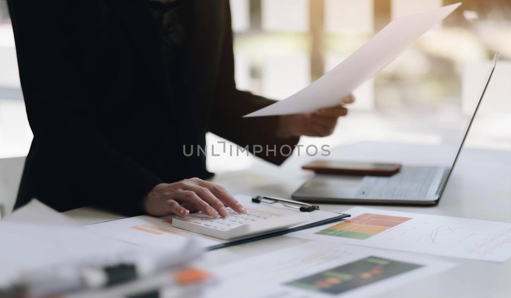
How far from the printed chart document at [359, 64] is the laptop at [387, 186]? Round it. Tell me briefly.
17 centimeters
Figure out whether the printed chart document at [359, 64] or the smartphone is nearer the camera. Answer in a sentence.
I'd say the printed chart document.
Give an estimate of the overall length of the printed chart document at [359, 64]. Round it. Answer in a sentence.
It's about 30 centimeters long.
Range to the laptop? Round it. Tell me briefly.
Around 100 centimeters.
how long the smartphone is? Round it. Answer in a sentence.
That's around 14 centimeters.
